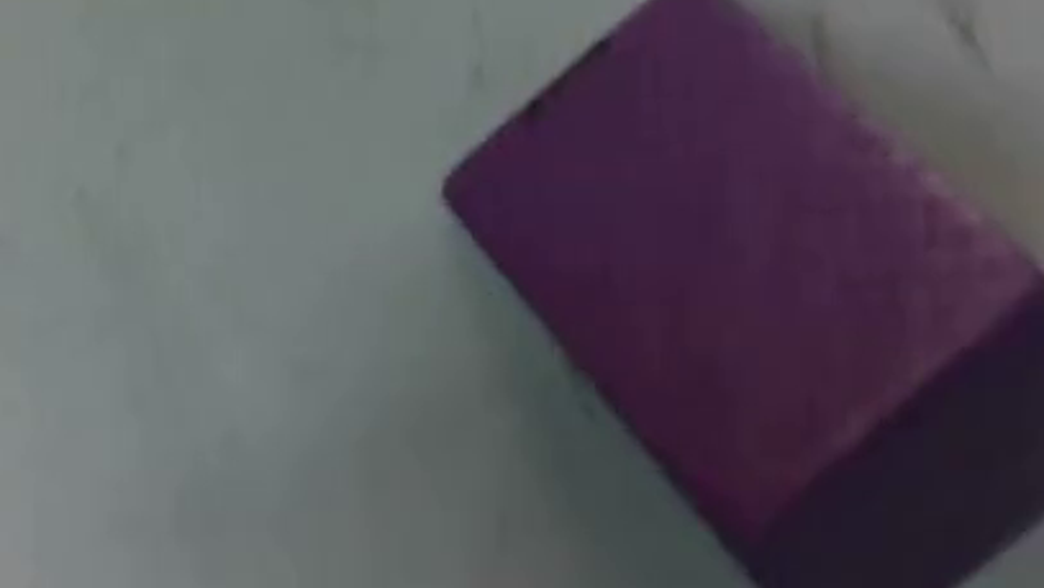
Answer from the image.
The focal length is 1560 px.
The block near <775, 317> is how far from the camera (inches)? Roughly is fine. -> about 5 in
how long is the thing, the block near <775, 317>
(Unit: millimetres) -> about 61 mm
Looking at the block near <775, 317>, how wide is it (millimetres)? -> about 30 mm
